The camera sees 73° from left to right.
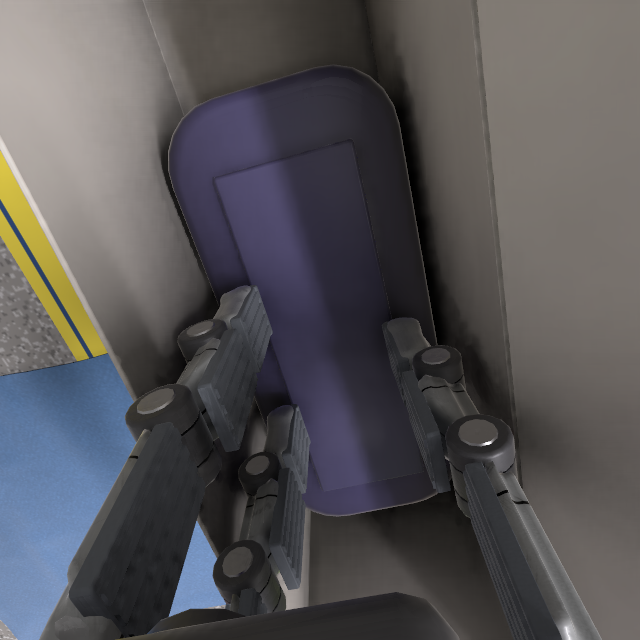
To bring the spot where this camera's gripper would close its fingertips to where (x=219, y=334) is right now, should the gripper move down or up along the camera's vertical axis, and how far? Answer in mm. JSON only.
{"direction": "up", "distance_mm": 19}

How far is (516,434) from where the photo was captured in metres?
0.11

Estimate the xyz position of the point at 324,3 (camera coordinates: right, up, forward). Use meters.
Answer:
(0.002, 0.135, 0.185)

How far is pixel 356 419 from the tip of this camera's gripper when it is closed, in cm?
4.5

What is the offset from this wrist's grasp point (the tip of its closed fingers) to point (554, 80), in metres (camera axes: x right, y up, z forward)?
(0.032, 0.062, -0.082)

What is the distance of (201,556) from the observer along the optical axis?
33.1cm

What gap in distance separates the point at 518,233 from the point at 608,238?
0.054ft

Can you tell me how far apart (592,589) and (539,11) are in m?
0.13

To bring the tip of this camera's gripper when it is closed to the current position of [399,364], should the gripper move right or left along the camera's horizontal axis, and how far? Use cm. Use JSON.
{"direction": "right", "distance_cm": 1.9}

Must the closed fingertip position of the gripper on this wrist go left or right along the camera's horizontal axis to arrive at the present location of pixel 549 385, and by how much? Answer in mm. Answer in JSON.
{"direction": "right", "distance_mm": 45}

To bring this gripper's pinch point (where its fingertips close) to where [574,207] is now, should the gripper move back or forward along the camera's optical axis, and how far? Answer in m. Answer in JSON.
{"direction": "back", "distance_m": 0.076}

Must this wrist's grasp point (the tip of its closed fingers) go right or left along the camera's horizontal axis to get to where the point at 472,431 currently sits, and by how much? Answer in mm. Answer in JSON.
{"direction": "right", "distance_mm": 29}

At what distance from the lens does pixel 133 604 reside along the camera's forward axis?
0.06 meters

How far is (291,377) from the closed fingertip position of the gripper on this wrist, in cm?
3.5

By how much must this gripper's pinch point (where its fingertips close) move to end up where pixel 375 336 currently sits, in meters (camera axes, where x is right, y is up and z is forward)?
(0.016, 0.016, 0.022)

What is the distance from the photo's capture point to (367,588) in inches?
8.36

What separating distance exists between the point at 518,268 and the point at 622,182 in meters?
0.03

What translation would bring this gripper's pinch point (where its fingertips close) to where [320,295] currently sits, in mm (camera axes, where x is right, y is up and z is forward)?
(-6, 32, 15)

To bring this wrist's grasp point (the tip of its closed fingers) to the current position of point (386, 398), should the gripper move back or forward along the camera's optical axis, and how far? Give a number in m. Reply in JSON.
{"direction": "forward", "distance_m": 0.034}

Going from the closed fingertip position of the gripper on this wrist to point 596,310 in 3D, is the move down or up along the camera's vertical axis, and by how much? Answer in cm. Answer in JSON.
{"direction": "up", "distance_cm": 2.5}
